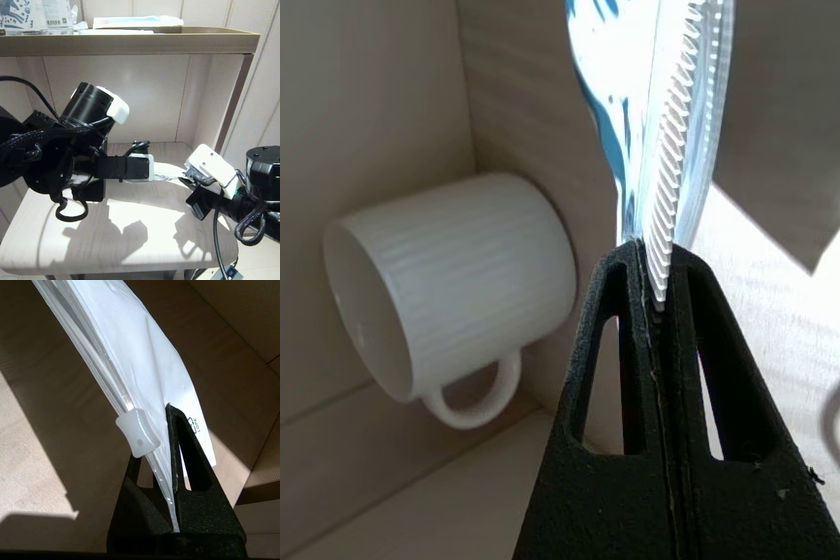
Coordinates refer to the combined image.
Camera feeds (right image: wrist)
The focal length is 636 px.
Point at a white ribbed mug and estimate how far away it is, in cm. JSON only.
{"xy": [459, 285], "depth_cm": 28.0}
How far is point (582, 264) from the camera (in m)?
0.319
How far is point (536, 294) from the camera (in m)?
0.307
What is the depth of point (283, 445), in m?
0.332
